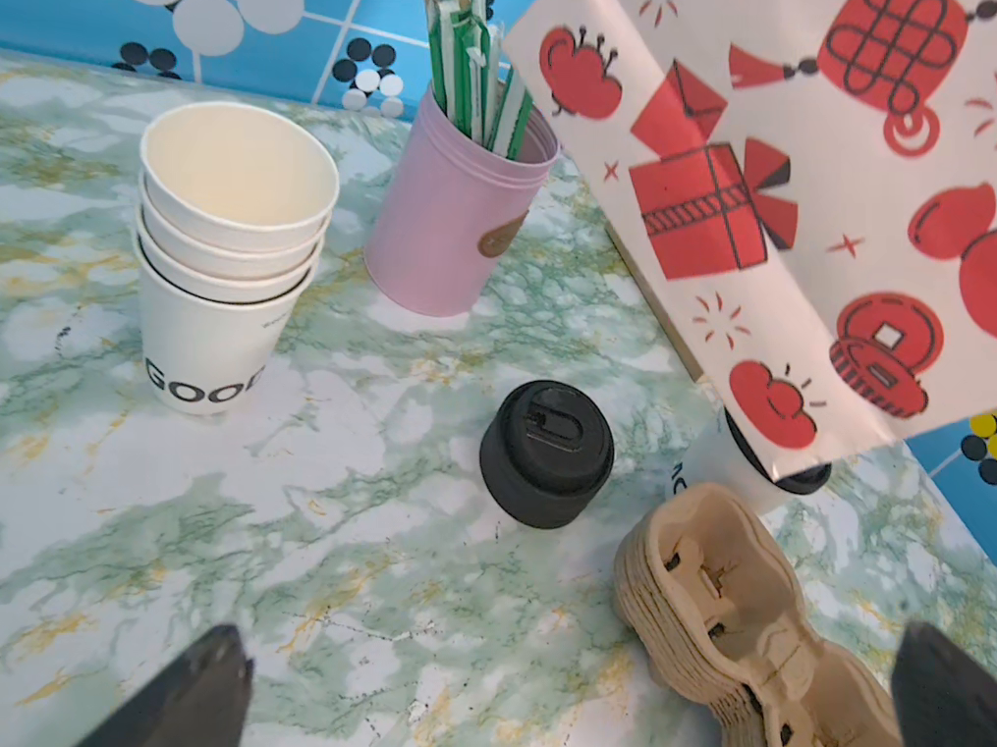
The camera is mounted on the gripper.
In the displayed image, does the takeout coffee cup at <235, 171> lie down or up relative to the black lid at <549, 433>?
up

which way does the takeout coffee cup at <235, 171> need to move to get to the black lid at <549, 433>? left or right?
right

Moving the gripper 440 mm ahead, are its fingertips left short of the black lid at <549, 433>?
No.

